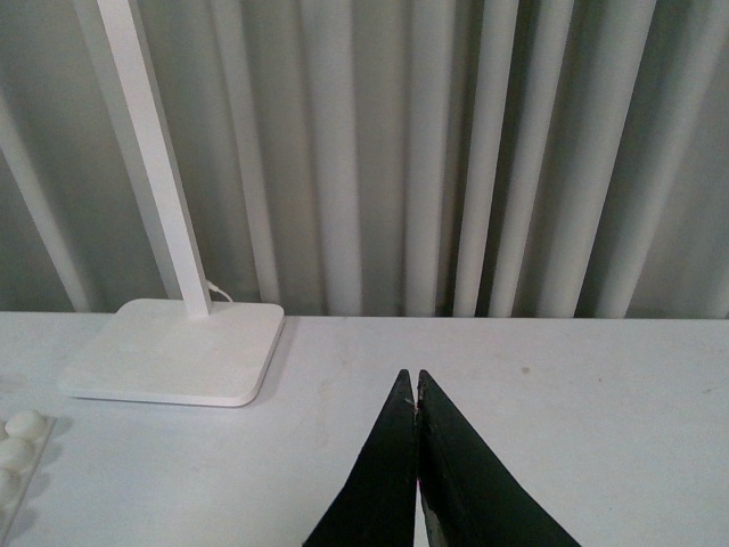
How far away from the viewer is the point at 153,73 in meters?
0.399

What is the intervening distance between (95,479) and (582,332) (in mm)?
526

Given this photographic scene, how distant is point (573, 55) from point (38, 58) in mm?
562

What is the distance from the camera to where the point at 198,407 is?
445 mm

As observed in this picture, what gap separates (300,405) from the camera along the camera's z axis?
0.448 m

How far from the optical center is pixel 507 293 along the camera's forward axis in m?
0.575

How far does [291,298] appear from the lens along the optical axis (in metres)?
0.622

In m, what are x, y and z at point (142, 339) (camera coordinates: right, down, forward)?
(-0.252, 0.068, 0.511)

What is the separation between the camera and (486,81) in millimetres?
450

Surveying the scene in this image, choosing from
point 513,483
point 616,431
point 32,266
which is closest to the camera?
point 513,483

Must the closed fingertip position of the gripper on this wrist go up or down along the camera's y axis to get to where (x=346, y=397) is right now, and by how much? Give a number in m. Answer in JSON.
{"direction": "down", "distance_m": 0.096}

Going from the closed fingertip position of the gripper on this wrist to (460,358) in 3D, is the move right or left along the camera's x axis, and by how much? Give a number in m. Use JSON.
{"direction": "right", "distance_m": 0.099}

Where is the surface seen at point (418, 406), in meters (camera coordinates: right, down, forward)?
(0.010, 0.024, 0.087)

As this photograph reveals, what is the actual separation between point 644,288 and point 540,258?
151 mm

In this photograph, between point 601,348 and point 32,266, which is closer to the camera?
point 601,348

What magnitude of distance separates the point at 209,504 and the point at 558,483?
0.930 ft

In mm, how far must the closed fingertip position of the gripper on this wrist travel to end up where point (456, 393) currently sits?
380

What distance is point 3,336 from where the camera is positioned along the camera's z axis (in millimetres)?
550

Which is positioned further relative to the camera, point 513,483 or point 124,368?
point 124,368

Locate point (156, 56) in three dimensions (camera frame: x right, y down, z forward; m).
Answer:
(-0.224, -0.239, 0.483)

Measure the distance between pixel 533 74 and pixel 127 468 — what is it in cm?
52.5

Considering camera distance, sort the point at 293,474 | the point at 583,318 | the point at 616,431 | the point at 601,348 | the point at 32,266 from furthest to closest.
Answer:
1. the point at 32,266
2. the point at 583,318
3. the point at 601,348
4. the point at 616,431
5. the point at 293,474

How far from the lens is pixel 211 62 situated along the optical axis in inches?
19.02

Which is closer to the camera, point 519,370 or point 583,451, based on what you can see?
point 583,451

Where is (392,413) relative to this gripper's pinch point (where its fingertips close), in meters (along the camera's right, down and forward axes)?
(-0.003, 0.002, -0.017)

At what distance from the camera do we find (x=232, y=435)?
1.365 feet

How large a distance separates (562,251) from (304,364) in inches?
12.88
